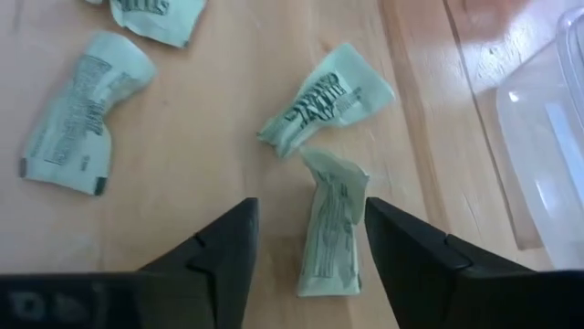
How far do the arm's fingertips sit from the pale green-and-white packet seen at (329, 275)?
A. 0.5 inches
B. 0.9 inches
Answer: B
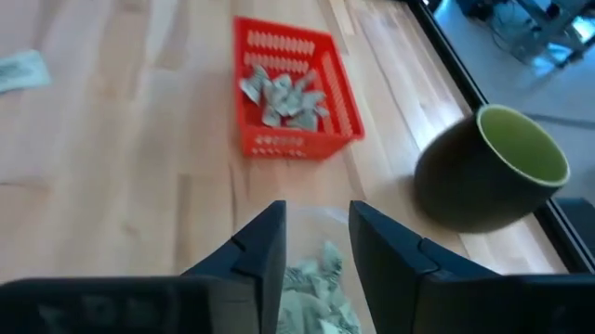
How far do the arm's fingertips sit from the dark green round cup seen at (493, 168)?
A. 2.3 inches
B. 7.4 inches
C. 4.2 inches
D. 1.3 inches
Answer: B
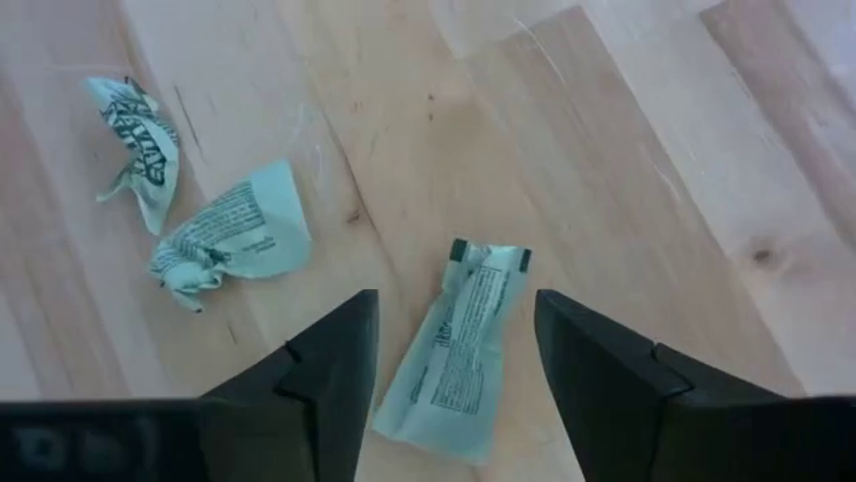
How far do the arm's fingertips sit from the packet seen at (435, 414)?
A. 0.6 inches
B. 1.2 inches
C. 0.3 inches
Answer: B
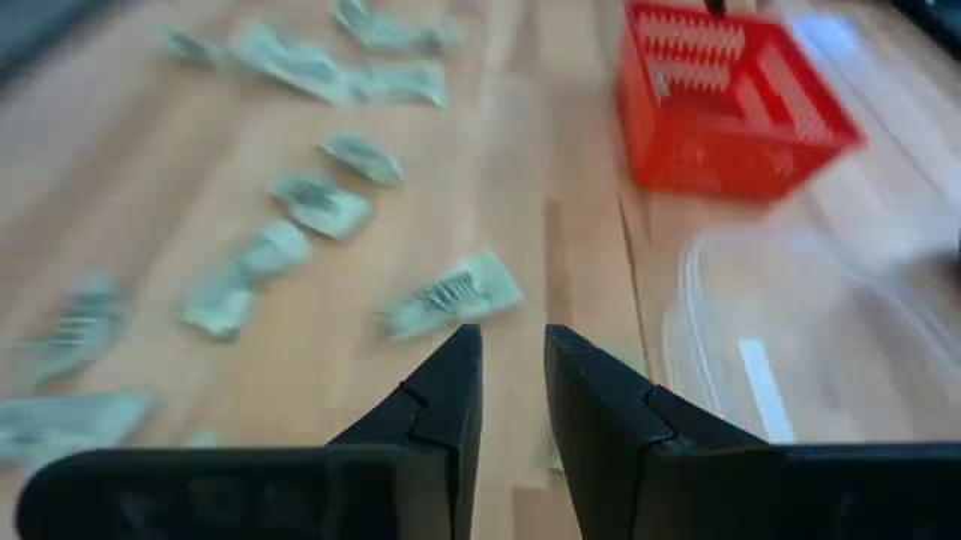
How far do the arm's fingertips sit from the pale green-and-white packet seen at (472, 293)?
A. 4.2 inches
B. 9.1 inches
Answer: A
